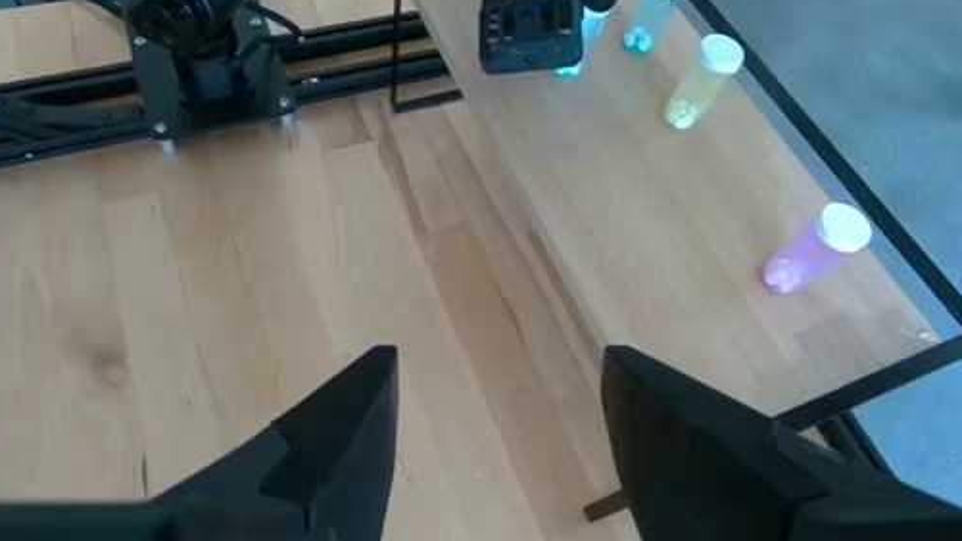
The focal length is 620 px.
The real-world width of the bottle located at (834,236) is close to 2.5 cm.
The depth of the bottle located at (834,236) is 31.0 cm.
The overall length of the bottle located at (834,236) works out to 6.4 cm.
